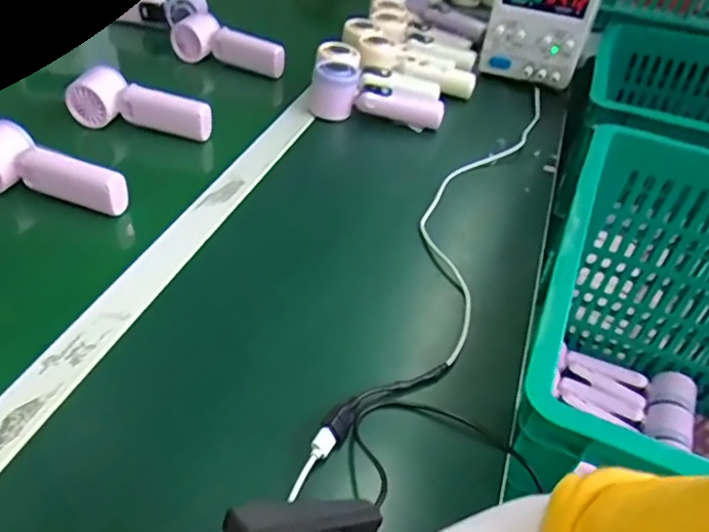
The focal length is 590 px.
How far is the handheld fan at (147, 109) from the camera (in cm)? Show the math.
Opposite edges: (64, 92), (211, 111)
Actual span ~ 17.5 cm
Span in the image = sqrt((211 - 64)**2 + (111 - 92)**2) = 148 px
Distance from the camera = focal length * actual span / span in the image = 590 * 17.5 / 148 = 69.8 cm
